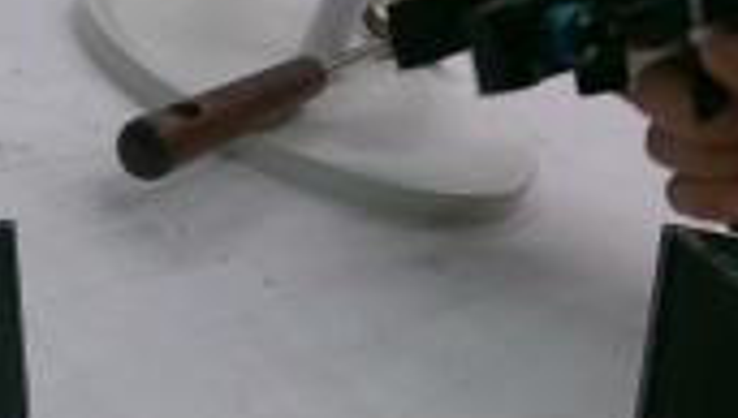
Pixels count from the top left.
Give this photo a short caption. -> Brown-handled utensil over a white base
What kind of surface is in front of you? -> It is a pale, whitish flat surface with a few small dark specks and marks.
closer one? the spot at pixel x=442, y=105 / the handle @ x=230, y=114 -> The handle @ x=230, y=114
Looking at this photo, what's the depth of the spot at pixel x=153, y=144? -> 10.7 inches
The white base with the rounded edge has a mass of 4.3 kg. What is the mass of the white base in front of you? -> The white base has a mass of 4.3 kg.
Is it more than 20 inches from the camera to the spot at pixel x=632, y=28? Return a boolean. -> False
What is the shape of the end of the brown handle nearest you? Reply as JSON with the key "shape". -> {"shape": "round"}
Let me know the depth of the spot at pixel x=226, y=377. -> 9.0 inches
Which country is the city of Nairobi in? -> Nairobi is in Kenya.
